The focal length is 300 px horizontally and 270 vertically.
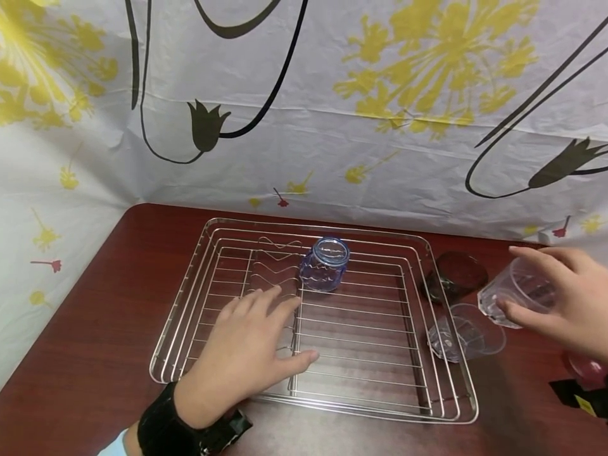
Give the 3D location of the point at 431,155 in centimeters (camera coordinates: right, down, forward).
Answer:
(21.7, -13.8, 53.5)

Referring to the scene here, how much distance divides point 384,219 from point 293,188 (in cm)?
21.9

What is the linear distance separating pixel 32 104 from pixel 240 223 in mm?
392

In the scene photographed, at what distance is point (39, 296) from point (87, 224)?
0.162m

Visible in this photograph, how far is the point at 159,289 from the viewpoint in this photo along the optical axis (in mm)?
545

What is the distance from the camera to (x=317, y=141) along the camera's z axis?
0.518 meters

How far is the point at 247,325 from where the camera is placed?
1.090 feet

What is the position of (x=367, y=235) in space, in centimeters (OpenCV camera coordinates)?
(11.4, 1.6, 56.3)

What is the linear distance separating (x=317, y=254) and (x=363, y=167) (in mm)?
201

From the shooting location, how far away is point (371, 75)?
43.1cm

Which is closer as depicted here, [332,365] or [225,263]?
[332,365]

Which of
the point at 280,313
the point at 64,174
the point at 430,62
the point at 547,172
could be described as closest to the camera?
the point at 280,313

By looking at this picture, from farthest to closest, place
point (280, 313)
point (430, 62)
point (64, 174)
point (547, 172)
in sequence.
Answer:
point (547, 172) > point (64, 174) > point (430, 62) > point (280, 313)

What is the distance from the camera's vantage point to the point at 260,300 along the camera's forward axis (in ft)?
1.222

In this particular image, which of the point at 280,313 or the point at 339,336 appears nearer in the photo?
the point at 280,313

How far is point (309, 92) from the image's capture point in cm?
45.0

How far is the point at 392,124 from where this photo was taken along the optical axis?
49.0cm

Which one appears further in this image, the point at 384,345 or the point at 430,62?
the point at 384,345

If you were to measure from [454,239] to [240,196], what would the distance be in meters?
0.489

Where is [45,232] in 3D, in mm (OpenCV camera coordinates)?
(-429, 8, 452)

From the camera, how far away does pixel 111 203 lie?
1.991 ft

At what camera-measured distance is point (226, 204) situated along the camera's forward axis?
2.224 ft

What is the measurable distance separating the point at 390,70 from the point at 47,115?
0.492 metres
